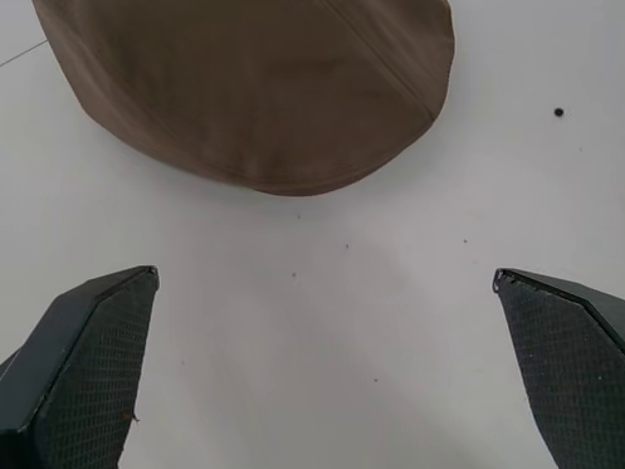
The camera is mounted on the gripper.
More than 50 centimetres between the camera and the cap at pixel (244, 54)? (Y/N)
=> N.
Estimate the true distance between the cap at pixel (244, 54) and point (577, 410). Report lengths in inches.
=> Estimated: 7.9 inches.
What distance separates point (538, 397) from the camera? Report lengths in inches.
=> 3.5 inches or so.
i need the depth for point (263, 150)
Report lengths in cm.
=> 24.5 centimetres or so.
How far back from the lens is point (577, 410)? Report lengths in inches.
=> Roughly 3.1 inches from the viewpoint.
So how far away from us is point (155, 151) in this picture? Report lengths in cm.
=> The camera is 25.8 centimetres from point (155, 151).
